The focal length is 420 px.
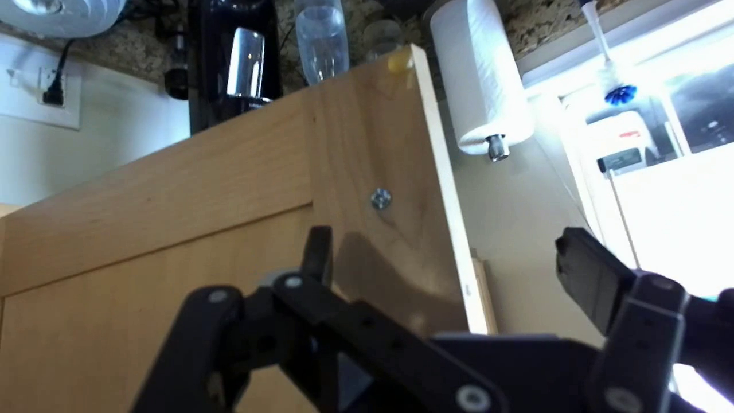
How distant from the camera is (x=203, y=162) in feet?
0.705

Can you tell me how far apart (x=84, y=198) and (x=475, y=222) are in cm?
82.1

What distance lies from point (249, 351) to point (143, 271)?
0.449ft

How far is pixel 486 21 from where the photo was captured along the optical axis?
814 mm

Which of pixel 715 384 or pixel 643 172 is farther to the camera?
pixel 643 172

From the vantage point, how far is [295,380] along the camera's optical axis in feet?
0.365

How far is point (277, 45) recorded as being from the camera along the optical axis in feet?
2.295

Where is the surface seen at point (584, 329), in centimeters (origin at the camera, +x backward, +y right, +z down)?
(-80.4, 40.9, 23.3)

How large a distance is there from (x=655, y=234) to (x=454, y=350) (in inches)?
36.64

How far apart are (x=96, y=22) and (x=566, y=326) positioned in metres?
0.929

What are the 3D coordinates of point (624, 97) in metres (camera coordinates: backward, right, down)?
(-0.754, 0.456, -0.196)

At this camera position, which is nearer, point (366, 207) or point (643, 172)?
point (366, 207)

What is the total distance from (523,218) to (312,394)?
867 mm

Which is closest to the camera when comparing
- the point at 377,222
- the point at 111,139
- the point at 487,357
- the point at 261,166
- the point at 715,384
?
the point at 487,357

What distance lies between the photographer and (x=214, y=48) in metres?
0.655

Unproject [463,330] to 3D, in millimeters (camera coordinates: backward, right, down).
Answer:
(-145, 32, 43)

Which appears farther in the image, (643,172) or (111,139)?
(643,172)

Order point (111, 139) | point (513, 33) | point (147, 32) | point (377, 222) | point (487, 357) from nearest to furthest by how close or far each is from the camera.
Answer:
point (487, 357) < point (377, 222) < point (111, 139) < point (147, 32) < point (513, 33)

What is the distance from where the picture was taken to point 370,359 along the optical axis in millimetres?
81

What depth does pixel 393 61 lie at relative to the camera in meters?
0.179

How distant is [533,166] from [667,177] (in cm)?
25.3

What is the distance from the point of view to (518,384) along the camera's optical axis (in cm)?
8.3

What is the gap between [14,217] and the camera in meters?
0.279
